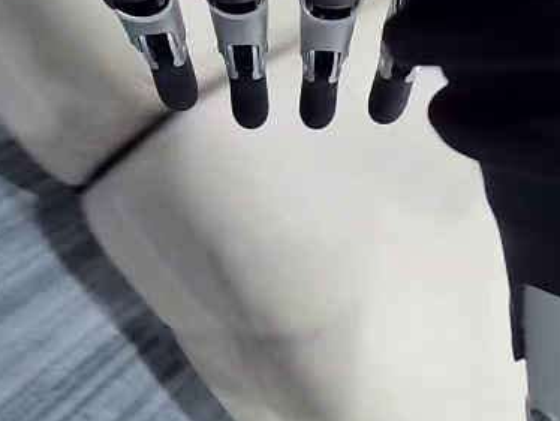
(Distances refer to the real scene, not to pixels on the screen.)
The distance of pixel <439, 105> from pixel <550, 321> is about 0.035 m.
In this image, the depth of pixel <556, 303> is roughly 0.060 m.
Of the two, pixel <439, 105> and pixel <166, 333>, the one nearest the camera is pixel <439, 105>.
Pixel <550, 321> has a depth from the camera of 0.062 m.
